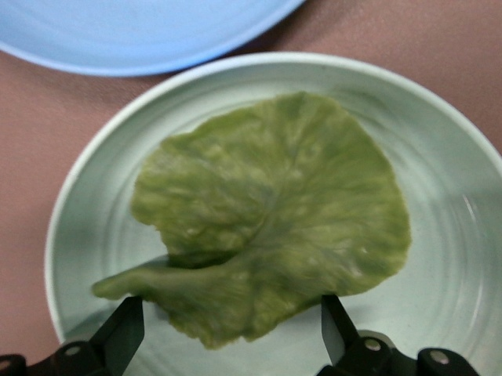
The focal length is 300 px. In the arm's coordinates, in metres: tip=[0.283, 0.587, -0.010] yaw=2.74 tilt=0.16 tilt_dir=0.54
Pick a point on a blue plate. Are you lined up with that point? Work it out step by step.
Blue plate: at (89, 37)
Spot straight below the gripper: (232, 299)
Gap right in the image ≈ -0.051 m
Gap up in the image ≈ 0.128 m
Image right, in the arm's axes = (cos(yaw), sin(yaw)) = (cos(2.74), sin(2.74)) = (-0.920, 0.391)
Image up, in the arm's axes = (-sin(yaw), cos(yaw)) = (-0.391, -0.920)
Move = gap right · image right + gap up · image up = -0.051 · (-0.920, 0.391) + 0.128 · (-0.391, -0.920) = (-0.003, -0.138) m
New position = tip + move = (0.283, 0.587) + (-0.003, -0.138) = (0.280, 0.449) m
Length of the move = √((-0.003)² + (-0.138)²) = 0.138 m
Lined up (within 0.02 m)? 0.138 ≥ 0.02, so no
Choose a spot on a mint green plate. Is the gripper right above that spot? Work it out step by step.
Mint green plate: at (443, 301)
Spot straight below the gripper: (232, 299)
Gap right in the image ≈ 0.099 m
Gap up in the image ≈ 0.015 m
Image right, in the arm's axes = (cos(yaw), sin(yaw)) = (cos(2.74), sin(2.74)) = (-0.920, 0.391)
Image up, in the arm's axes = (-sin(yaw), cos(yaw)) = (-0.391, -0.920)
Move = gap right · image right + gap up · image up = 0.099 · (-0.920, 0.391) + 0.015 · (-0.391, -0.920) = (-0.097, 0.025) m
New position = tip + move = (0.283, 0.587) + (-0.097, 0.025) = (0.186, 0.612) m
Length of the move = √((-0.097)² + 0.025²) = 0.100 m
Lined up (within 0.02 m)? 0.100 ≥ 0.02, so no
